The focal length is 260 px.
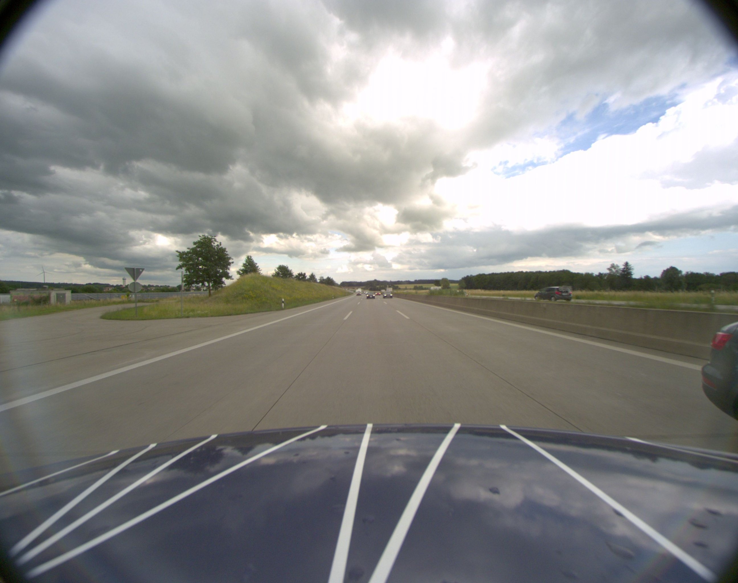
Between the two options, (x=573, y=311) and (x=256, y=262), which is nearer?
(x=573, y=311)

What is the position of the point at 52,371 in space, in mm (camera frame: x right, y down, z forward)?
(-7529, 1827, 6137)

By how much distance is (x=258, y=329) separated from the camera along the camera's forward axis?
1238 centimetres

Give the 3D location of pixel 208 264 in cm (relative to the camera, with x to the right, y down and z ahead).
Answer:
(-2316, -423, 3704)

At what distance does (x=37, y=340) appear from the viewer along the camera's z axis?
10.5m

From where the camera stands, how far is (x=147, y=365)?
638 cm

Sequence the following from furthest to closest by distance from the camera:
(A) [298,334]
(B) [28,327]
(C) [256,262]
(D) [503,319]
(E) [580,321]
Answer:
(C) [256,262], (B) [28,327], (D) [503,319], (A) [298,334], (E) [580,321]

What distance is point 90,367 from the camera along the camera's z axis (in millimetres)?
6484

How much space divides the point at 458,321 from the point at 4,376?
14550mm

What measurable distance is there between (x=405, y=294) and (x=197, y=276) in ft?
109

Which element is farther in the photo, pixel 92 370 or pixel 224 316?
pixel 224 316

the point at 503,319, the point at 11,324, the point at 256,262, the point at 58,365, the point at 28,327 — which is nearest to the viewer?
the point at 58,365

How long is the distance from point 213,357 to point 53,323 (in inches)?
785

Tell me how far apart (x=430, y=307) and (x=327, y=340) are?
618 inches

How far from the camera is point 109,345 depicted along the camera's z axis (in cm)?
928

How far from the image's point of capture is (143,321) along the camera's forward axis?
681 inches

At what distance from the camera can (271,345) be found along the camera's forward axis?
845 centimetres

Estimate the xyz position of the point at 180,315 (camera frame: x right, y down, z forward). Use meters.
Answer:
(-14.75, 1.61, 20.09)

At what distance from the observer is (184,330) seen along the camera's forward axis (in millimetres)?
12956

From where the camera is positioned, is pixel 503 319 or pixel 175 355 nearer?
pixel 175 355

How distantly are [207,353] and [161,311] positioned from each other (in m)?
18.9

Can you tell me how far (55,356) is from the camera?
7660 millimetres

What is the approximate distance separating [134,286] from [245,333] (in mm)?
14781
